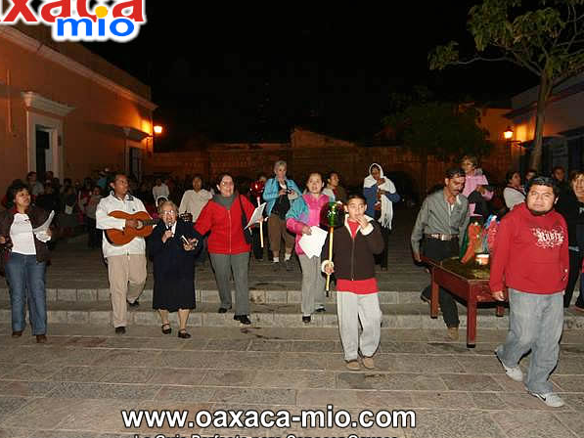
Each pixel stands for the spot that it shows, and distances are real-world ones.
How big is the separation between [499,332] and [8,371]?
5749mm

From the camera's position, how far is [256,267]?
9.58 meters

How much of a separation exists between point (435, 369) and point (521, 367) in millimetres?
901

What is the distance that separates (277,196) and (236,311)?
6.41 feet

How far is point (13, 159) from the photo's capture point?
13.4 meters

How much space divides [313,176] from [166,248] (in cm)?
208

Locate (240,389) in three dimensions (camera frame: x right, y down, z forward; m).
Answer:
(-0.48, 1.58, 4.69)

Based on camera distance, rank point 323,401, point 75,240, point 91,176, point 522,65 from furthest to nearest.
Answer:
point 91,176 > point 75,240 > point 522,65 > point 323,401

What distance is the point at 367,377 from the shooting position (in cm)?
497

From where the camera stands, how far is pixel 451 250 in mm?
6431

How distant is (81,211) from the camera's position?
532 inches

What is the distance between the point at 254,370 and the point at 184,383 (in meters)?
0.74

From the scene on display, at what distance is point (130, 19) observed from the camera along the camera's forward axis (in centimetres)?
1127

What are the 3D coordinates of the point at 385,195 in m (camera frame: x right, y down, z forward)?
(1.63, -0.42, 8.71)

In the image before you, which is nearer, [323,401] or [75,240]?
[323,401]

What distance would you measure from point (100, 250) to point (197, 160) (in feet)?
51.2

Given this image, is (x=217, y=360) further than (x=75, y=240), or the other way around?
(x=75, y=240)

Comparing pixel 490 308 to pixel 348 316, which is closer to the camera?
pixel 348 316

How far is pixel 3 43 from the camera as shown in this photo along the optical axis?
12.9 m

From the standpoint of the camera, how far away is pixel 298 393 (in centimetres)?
460

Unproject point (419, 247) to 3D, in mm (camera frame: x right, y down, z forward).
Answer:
(1603, 362, 6355)

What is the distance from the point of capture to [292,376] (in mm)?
5008

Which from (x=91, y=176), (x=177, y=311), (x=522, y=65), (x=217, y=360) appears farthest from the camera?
(x=91, y=176)
